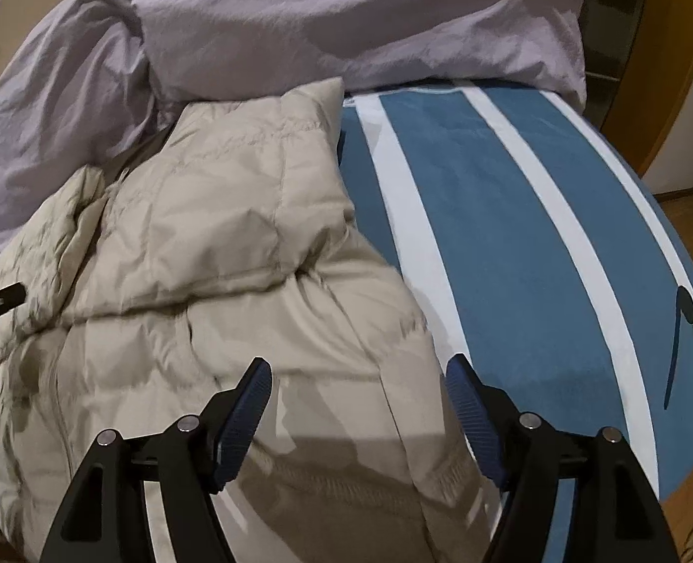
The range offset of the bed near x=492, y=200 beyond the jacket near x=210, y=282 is 6.4 cm.
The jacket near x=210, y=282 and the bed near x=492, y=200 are 21.2 cm apart.
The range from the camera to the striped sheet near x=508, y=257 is 19.7 cm.
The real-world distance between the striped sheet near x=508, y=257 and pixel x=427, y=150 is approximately 12.3 cm.
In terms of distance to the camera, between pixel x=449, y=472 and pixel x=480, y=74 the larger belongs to pixel x=480, y=74.
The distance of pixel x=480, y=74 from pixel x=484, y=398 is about 37.8 cm.
